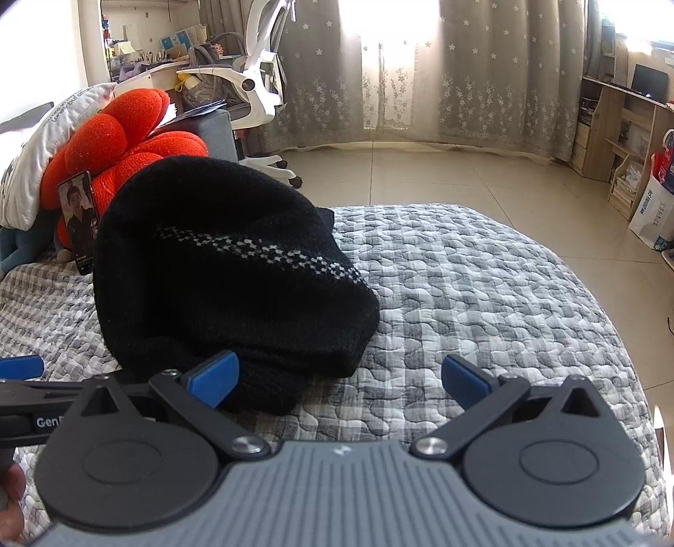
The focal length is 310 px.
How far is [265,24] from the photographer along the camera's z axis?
913mm

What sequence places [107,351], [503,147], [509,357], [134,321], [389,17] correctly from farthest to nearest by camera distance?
[503,147]
[389,17]
[107,351]
[509,357]
[134,321]

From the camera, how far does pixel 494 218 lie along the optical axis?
1.18 meters

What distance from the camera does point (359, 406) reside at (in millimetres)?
216

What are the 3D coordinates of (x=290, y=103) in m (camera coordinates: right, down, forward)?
(-0.306, -1.095, 1.715)

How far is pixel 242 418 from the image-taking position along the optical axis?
0.693ft

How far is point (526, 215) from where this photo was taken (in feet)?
3.90

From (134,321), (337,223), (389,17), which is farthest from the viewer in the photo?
(389,17)

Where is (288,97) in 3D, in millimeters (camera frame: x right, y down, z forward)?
(-318, -1126, 1689)

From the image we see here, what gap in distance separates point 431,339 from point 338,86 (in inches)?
72.57

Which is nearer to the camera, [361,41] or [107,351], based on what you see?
[107,351]

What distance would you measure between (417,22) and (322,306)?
6.196ft

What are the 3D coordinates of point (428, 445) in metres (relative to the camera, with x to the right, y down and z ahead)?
(0.019, 0.035, 0.058)

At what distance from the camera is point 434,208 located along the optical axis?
447 mm

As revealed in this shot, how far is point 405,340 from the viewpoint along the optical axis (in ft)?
0.85

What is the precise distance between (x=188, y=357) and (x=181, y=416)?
0.15 metres

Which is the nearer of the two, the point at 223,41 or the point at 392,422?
the point at 392,422

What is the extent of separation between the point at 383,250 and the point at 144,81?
124.3 centimetres

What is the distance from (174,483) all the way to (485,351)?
25.5 cm

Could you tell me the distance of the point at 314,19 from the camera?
52.81 inches

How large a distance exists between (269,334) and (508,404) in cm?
17.6

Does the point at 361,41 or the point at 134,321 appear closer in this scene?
the point at 134,321

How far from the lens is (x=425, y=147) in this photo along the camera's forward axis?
1.85m
